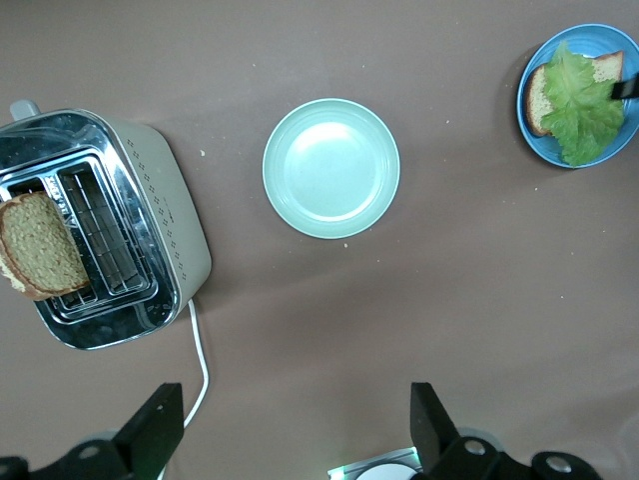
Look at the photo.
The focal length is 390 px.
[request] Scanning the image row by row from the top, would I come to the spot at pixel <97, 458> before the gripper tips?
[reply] No.
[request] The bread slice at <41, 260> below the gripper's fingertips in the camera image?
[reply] No.
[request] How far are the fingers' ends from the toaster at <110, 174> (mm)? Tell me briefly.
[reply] The toaster sits 332 mm from the gripper's fingertips.
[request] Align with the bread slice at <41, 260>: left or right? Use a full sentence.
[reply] For alignment with the bread slice at <41, 260>, the direction of travel is left.
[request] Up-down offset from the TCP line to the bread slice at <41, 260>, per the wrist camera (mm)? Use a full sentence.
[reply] In tool coordinates, the vertical delta from the gripper's pointing axis to the bread slice at <41, 260> is 27 mm up.
